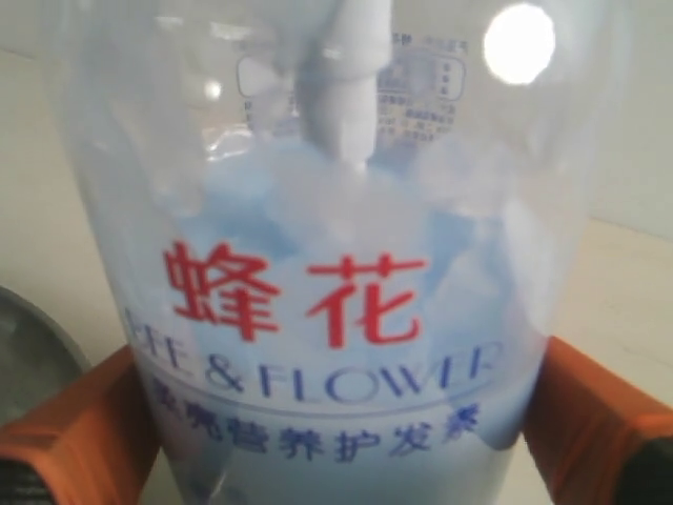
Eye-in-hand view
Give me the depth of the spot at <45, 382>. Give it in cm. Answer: about 20.4 cm
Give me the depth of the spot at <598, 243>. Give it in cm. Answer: about 37.7 cm
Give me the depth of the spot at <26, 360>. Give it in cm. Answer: about 20.9 cm
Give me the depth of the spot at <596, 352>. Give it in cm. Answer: about 28.3 cm
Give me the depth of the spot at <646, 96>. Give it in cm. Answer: about 34.2 cm
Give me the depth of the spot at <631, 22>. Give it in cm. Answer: about 31.8 cm
